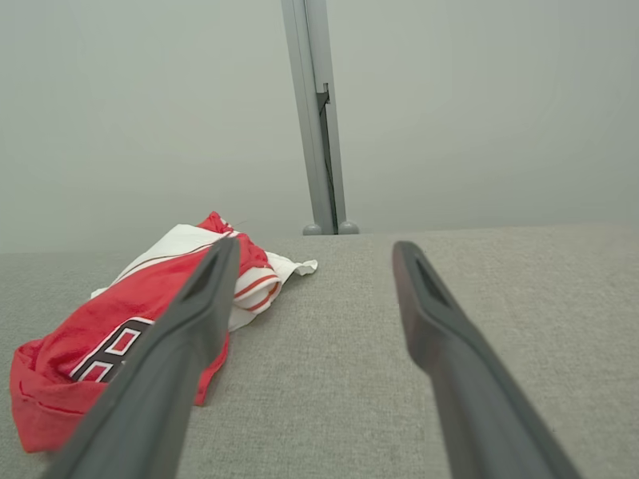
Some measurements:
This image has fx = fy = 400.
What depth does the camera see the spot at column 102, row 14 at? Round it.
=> 63 centimetres
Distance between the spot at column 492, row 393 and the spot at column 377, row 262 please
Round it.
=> 32 centimetres
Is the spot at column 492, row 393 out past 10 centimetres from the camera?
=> No
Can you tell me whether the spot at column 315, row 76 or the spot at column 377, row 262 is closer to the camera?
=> The spot at column 377, row 262
